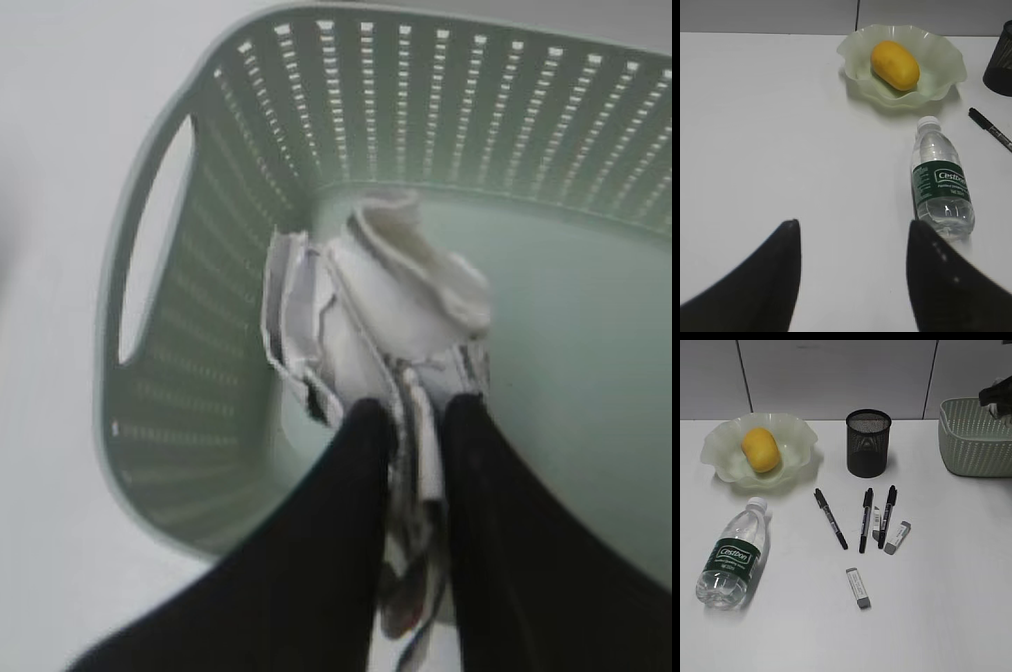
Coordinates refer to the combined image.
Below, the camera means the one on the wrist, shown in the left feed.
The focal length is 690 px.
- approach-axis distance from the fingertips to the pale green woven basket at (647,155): 120 millimeters.
